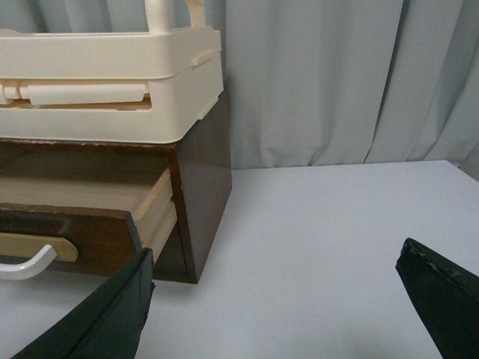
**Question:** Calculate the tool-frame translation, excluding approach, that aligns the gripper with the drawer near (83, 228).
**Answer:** 13.9 centimetres to the left / 8.7 centimetres down

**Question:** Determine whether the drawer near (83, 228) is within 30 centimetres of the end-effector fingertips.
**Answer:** yes

